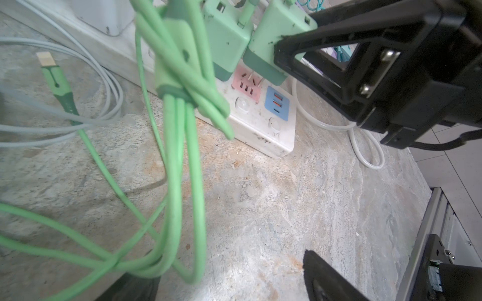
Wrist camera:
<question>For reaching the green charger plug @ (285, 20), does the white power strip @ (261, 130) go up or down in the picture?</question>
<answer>Up</answer>
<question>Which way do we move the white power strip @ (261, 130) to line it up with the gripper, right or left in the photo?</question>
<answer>Left</answer>
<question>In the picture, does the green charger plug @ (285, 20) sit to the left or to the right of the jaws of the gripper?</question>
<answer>Right</answer>
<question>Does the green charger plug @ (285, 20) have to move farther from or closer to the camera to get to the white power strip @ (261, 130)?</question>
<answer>Farther</answer>
